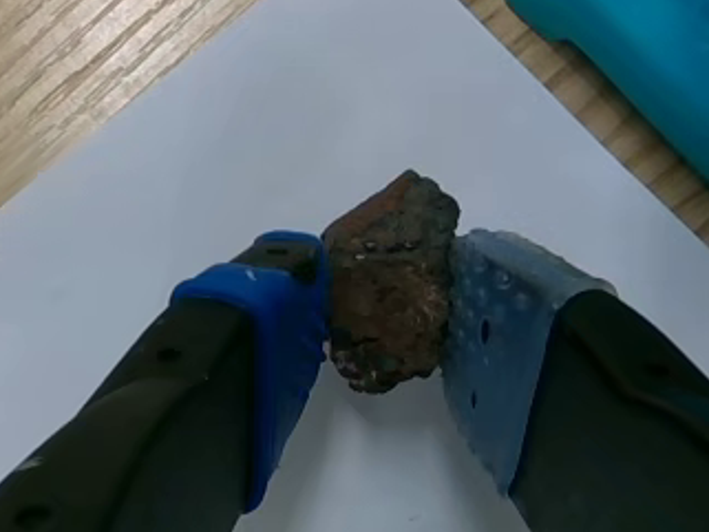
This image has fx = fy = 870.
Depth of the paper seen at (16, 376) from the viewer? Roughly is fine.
approx. 5 inches
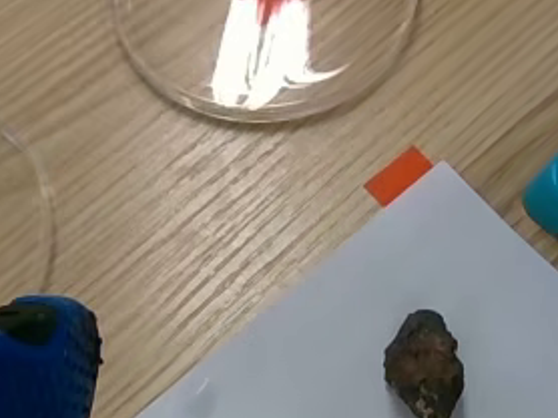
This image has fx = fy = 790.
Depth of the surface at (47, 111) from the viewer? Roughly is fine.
approx. 9 inches
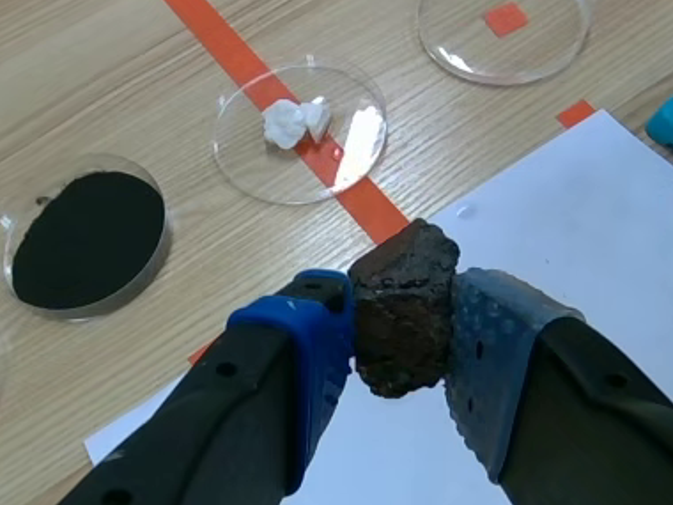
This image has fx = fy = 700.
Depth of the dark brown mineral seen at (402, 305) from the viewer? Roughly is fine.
approx. 5 inches
